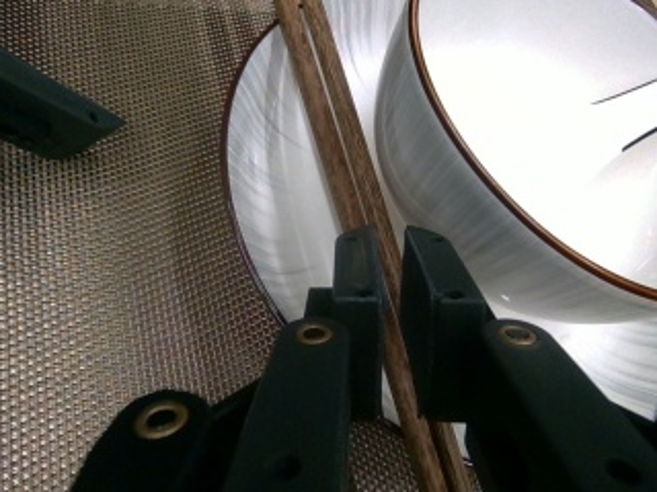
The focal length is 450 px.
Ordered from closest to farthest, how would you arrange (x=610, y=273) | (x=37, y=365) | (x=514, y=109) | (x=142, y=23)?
(x=610, y=273)
(x=37, y=365)
(x=514, y=109)
(x=142, y=23)

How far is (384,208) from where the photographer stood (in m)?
0.116

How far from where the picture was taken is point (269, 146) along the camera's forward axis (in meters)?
0.147

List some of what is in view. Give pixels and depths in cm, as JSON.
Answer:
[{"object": "plate", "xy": [290, 206], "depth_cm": 14.5}, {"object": "bowl", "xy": [487, 224], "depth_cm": 9.5}]

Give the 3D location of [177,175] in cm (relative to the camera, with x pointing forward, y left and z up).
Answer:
(15.3, 5.1, 2.4)

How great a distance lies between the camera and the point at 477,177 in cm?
8.9

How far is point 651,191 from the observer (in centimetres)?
13.7

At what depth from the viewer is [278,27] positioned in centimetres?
14.7

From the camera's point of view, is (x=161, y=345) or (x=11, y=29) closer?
(x=161, y=345)

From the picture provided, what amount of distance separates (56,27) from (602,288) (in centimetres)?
19.2

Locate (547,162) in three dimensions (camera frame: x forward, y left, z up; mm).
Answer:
(139, -69, 26)

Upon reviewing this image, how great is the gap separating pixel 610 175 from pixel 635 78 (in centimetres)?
3.4

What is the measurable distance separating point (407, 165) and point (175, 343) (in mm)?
83

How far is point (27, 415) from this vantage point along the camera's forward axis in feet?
0.375

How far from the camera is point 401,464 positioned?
13.2 centimetres

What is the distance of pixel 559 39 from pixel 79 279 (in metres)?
0.166

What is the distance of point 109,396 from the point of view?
0.121 m

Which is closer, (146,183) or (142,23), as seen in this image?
(146,183)
